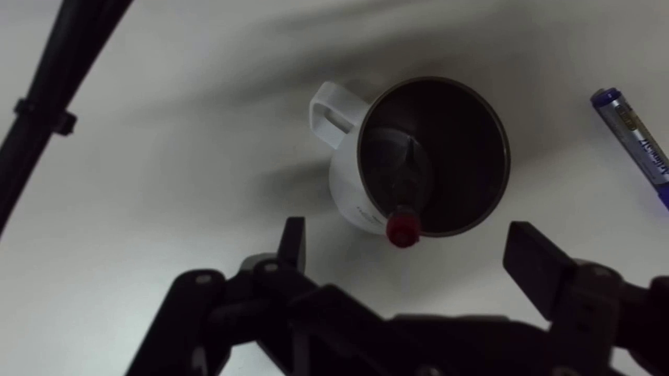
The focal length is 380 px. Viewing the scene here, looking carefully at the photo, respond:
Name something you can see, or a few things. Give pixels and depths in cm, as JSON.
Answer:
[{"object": "screwdriver", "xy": [406, 201], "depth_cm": 18.5}]

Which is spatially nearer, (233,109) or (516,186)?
(233,109)

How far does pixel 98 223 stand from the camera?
0.845ft

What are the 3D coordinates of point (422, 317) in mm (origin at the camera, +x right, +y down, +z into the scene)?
(23, 34, 101)

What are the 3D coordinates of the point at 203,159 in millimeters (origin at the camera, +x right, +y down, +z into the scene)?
(-95, -22, 273)

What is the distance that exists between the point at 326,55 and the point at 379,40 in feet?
0.15

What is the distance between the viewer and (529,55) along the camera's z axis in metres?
0.33

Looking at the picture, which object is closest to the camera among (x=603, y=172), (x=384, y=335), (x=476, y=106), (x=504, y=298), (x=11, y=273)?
(x=384, y=335)

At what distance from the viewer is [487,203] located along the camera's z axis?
0.20 meters

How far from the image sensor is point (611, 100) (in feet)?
1.04

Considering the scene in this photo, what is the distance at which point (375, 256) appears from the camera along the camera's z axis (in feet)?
0.94

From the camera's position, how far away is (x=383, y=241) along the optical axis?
290 mm

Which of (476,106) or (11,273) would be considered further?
(11,273)

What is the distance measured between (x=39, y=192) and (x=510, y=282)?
0.34 m

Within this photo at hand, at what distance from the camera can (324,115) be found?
25.7cm

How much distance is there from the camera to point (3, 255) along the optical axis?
0.808 ft

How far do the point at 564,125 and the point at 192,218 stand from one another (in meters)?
0.31

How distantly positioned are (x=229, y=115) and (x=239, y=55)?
0.05m
